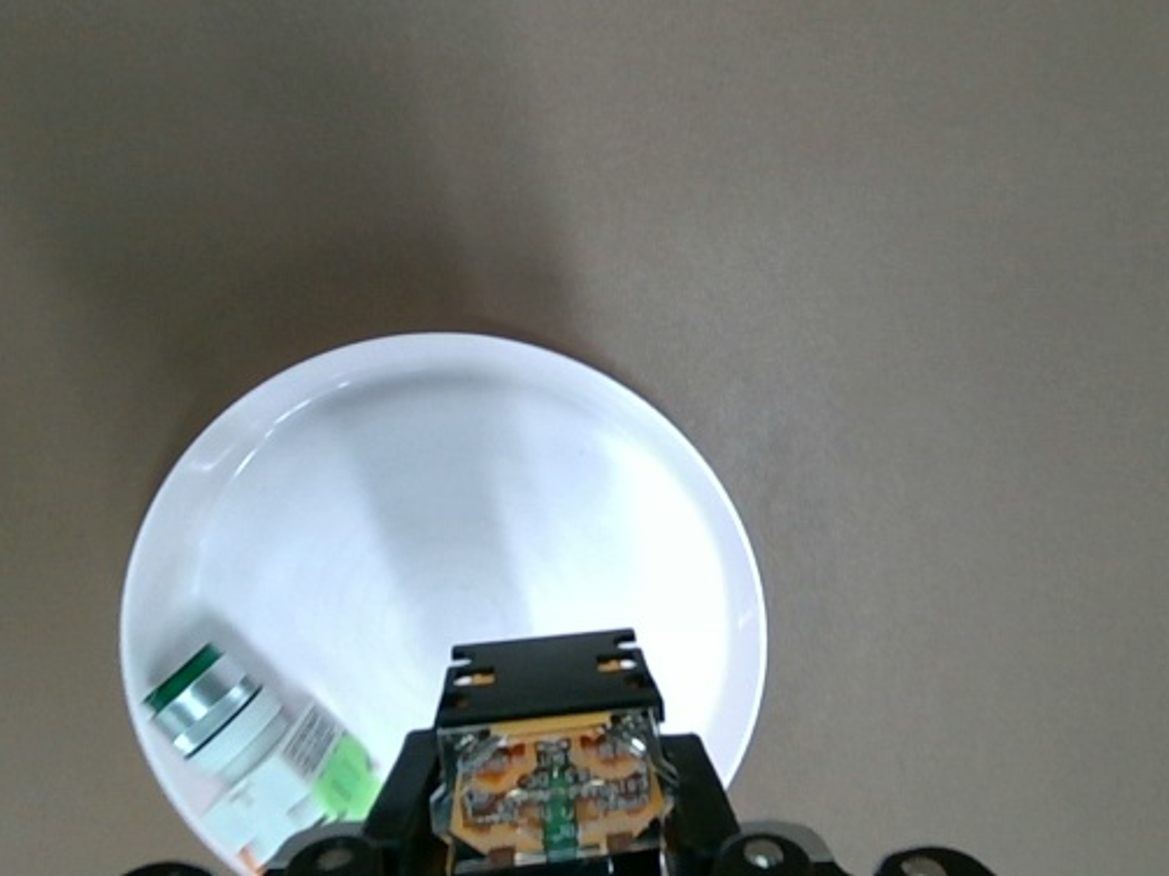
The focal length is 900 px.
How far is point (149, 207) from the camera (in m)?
0.249
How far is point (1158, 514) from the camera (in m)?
0.282
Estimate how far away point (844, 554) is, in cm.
27.8
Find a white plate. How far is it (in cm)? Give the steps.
Position in the image: (417, 493)
Edges: (121, 639), (740, 526)
Size in pixels = √((740 − 121)² + (639 − 526)²) = 629 px
Real size ≈ 17.7 cm
Distance from the camera = focal length × real size ÷ size in pixels = 900 × 17.7 ÷ 629 = 25.3 cm
